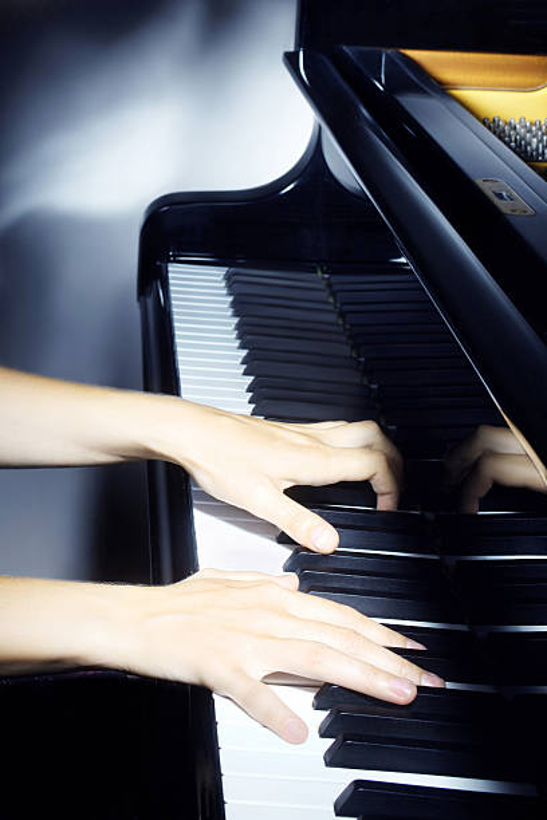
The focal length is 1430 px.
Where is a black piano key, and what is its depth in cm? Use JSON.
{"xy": [424, 757], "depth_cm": 62.0}
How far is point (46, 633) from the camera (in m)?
0.69
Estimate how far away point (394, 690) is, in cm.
64.2
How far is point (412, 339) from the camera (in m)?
0.84
